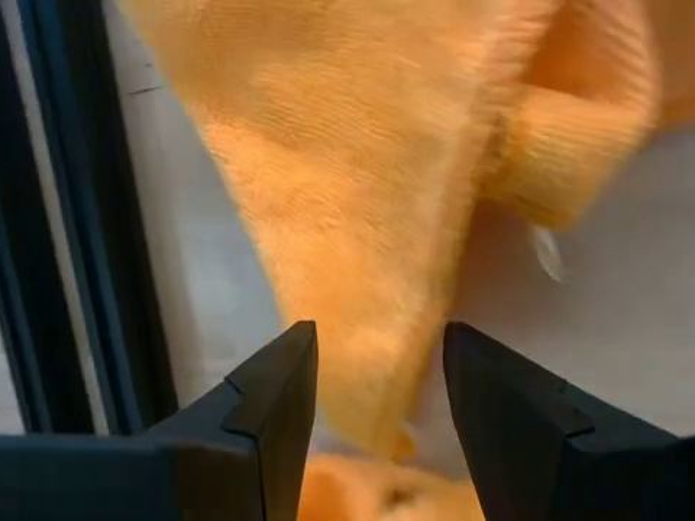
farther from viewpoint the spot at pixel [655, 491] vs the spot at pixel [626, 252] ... The spot at pixel [626, 252]
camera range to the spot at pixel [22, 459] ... 3.3 cm
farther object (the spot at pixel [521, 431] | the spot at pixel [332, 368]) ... The spot at pixel [332, 368]
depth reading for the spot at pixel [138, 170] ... 18.4 cm
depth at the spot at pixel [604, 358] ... 13.3 cm
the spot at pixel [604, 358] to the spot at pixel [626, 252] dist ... 3.1 cm
